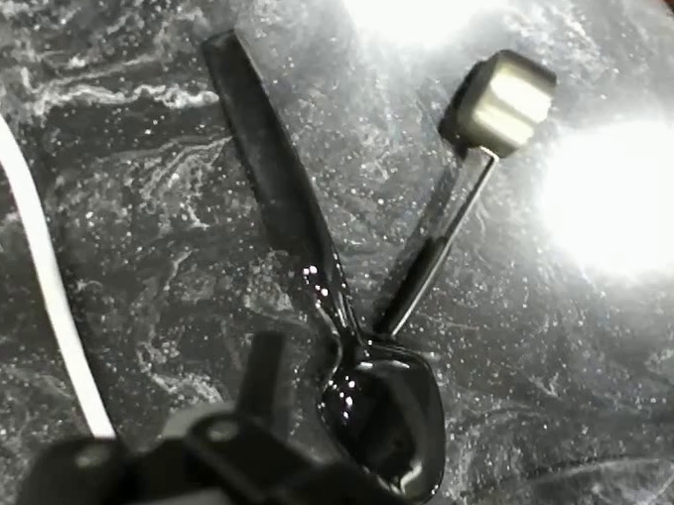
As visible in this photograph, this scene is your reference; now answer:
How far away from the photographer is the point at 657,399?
0.375 meters

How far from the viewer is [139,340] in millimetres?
346

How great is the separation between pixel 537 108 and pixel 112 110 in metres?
0.183

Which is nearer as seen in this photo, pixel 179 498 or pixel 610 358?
pixel 179 498

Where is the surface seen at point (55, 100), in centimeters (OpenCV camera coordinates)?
(-12.3, -6.6, 32.3)

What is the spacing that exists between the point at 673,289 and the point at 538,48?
0.456ft

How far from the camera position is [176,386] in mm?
351

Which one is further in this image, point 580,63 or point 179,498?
point 580,63

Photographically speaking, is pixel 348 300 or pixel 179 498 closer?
pixel 179 498

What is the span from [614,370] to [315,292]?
0.161 m

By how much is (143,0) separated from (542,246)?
214 millimetres

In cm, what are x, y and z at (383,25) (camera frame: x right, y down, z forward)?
(2.1, -10.1, 32.8)

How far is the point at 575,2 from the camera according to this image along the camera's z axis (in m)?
0.334

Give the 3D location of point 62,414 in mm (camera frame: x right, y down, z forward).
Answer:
(-132, 78, 349)

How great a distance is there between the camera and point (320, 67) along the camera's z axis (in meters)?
0.329

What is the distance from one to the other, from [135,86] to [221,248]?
0.081m

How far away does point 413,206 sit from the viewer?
345 millimetres

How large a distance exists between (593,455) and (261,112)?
0.803 ft

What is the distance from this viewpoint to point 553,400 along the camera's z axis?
14.59 inches

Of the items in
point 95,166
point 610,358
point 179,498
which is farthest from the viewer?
point 610,358

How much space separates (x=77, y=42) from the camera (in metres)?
0.320

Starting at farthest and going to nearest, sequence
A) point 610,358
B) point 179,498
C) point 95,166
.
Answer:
point 610,358, point 95,166, point 179,498

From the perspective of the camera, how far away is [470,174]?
1.128 ft
